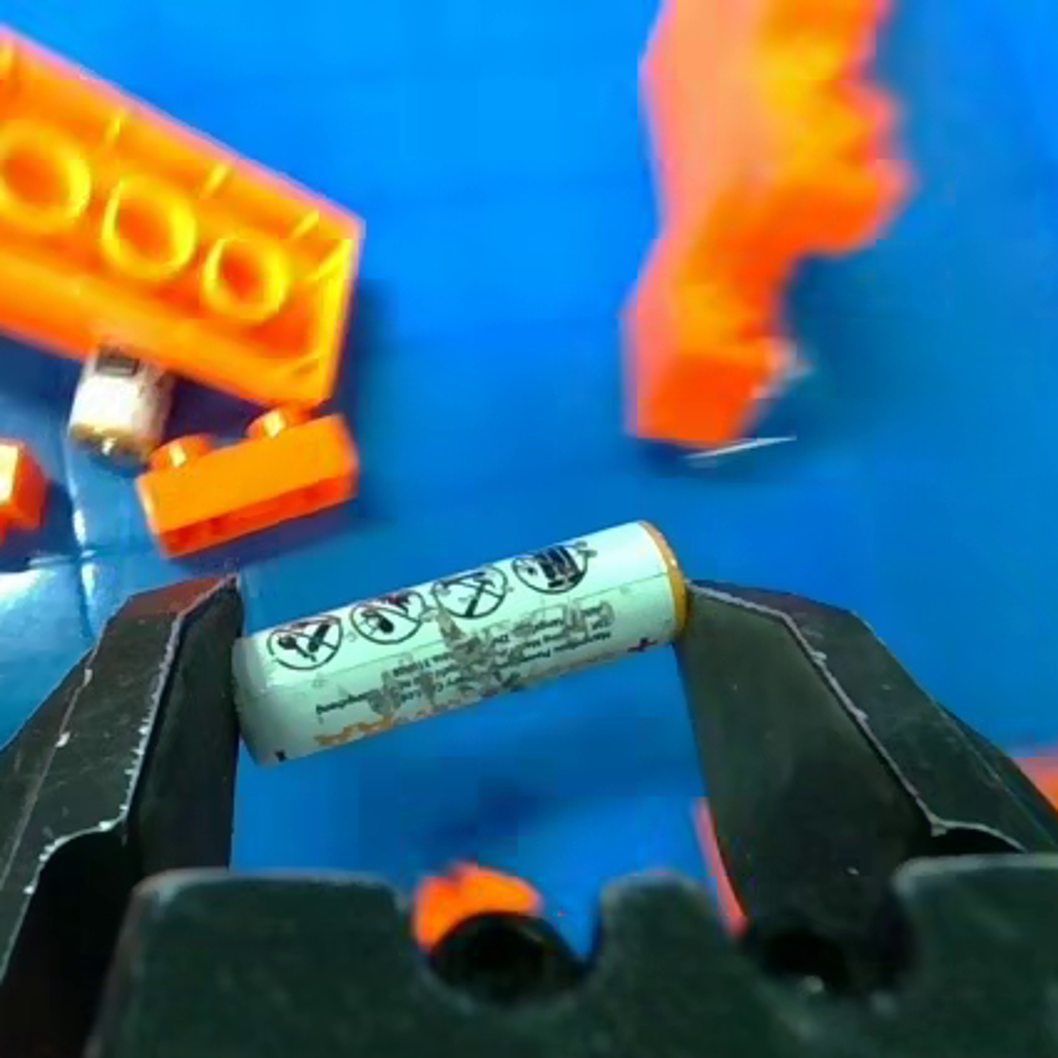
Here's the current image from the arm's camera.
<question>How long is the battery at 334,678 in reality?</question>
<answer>I make the battery at 334,678 about 0.050 metres.</answer>
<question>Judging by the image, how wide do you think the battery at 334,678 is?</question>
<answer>0.014 metres</answer>
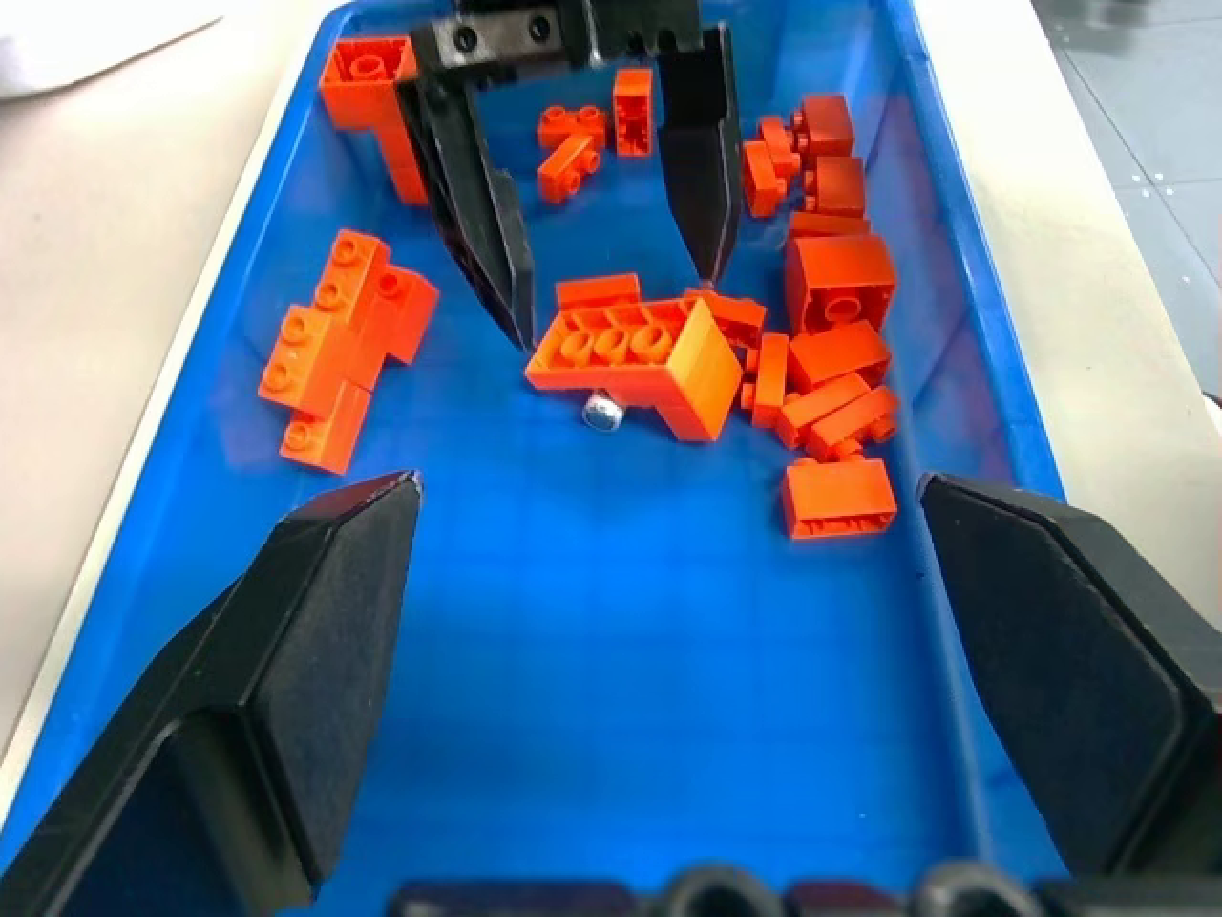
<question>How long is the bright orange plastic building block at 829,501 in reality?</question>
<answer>I make the bright orange plastic building block at 829,501 about 0.031 metres.</answer>
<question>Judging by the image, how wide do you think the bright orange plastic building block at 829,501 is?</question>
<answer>0.022 metres</answer>
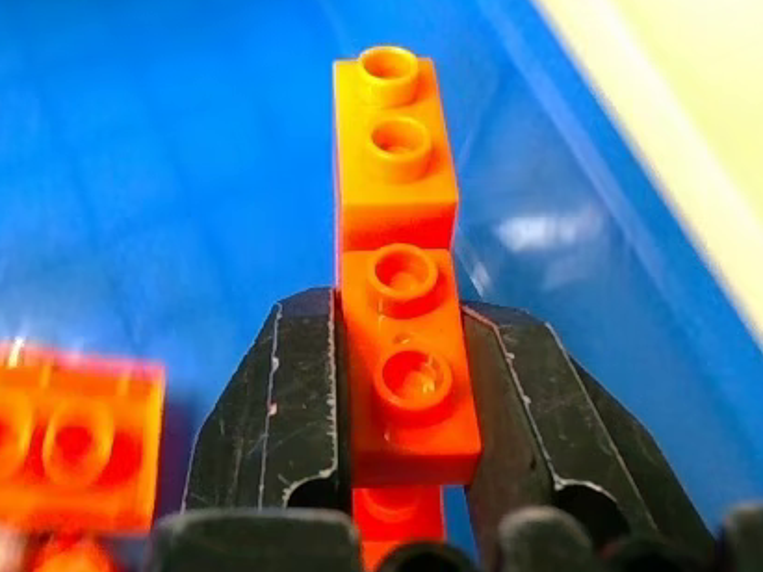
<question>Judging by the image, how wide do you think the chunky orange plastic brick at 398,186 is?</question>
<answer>0.017 metres</answer>
